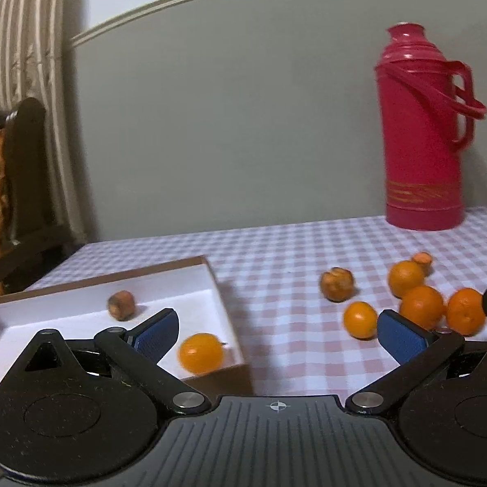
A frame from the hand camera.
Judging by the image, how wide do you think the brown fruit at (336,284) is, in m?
roughly 0.035 m

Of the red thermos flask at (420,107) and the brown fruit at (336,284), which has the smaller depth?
Closer: the brown fruit

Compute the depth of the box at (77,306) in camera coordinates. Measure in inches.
Maybe 12.1 in.

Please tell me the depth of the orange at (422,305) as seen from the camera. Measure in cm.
Roughly 22.1 cm.

